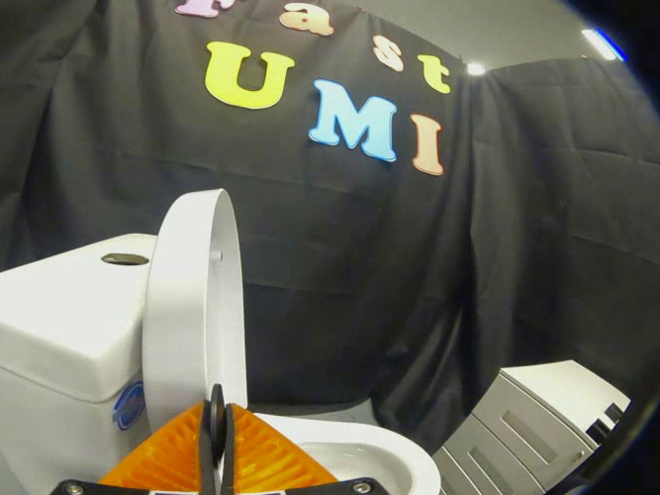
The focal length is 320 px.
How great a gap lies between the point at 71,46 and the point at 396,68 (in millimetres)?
1327

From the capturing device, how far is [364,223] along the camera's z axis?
1208 millimetres

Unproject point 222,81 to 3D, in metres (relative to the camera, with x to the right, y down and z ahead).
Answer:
(-0.314, -0.662, 0.911)

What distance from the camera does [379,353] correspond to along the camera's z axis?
1.354m

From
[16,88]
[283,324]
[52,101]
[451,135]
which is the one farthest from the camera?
[451,135]

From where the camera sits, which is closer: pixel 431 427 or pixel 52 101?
pixel 52 101

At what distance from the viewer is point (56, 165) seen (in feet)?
2.170

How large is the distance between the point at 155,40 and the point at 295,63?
523 millimetres

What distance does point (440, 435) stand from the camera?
3.861 ft

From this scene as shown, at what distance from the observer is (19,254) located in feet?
2.070

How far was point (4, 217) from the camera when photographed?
1.799 feet

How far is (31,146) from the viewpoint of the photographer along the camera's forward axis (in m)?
0.596

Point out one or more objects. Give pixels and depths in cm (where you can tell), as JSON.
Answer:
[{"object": "raised toilet lid", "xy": [193, 318]}, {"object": "tank", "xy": [47, 338]}, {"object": "grey cabinet", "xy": [513, 446]}, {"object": "bowl", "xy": [374, 466], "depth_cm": 48.4}]

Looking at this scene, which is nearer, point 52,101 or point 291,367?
point 52,101

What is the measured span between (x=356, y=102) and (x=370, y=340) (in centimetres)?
110.1

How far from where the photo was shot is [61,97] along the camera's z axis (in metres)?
0.630

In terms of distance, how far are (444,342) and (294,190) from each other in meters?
1.002

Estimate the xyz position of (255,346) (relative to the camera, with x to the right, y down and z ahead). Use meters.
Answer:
(-0.257, 0.419, 1.097)
